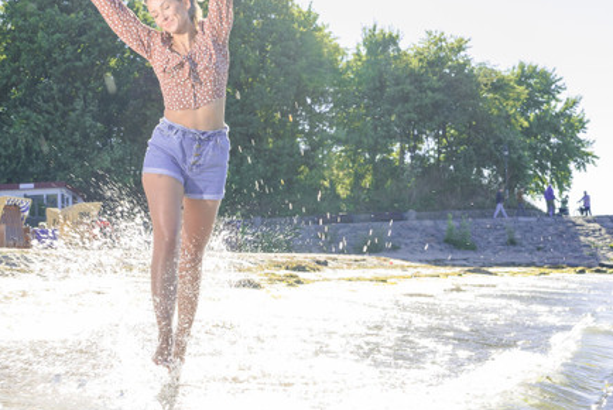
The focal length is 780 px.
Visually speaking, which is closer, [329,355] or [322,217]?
[329,355]

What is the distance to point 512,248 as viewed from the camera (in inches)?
1271

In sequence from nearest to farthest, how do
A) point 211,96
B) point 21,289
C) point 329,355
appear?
point 211,96, point 329,355, point 21,289

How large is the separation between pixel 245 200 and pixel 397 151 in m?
11.5

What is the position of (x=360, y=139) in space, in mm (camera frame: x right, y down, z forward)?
(2991, -3594, 42434)

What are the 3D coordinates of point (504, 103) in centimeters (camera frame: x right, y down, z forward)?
(1160, -590, 4498)

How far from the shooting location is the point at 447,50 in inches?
1765

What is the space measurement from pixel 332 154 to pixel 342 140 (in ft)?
3.09

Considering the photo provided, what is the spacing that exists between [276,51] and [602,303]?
30294mm

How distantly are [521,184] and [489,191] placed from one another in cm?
231

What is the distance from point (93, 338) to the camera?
531cm

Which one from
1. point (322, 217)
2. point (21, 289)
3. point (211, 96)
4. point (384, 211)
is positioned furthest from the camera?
point (384, 211)

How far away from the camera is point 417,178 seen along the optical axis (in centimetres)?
4422

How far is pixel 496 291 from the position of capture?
1258 centimetres

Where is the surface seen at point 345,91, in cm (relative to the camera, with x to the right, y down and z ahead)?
(220, -638, 4359)

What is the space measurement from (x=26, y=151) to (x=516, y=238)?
73.8ft

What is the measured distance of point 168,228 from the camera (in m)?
3.86

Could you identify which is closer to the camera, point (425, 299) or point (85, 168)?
point (425, 299)

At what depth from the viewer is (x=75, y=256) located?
15.0 metres

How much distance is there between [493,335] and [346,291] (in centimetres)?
438

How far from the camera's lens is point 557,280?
18400 millimetres

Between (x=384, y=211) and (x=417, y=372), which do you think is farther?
(x=384, y=211)

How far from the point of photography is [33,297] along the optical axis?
785cm
